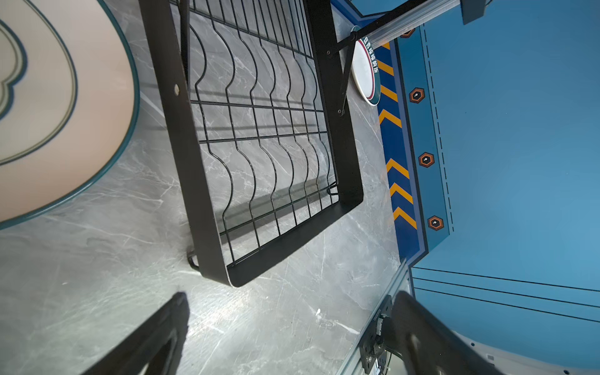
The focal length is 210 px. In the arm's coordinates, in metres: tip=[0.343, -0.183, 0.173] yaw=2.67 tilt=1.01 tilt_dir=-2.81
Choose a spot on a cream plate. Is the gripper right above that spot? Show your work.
Cream plate: pixel (69, 94)
Going straight down, the gripper lands at: (169, 264)
Error right in the image ≈ -0.082 m
Error up in the image ≈ 0.126 m
Image right, in the arm's axes = (cos(yaw), sin(yaw)) = (cos(2.67), sin(2.67)) = (-0.891, 0.454)
Image up, in the arm's axes = (-sin(yaw), cos(yaw)) = (-0.454, -0.891)
Move = error right × image right + error up × image up = -0.082 × (-0.891, 0.454) + 0.126 × (-0.454, -0.891) = (0.016, -0.149) m
Goal = tip + move = (0.343, -0.183) + (0.016, -0.149) = (0.359, -0.332) m
Length of the move = √(0.016² + (-0.149)²) = 0.150 m
Lined up (within 0.02 m)? 0.150 ≥ 0.02, so no
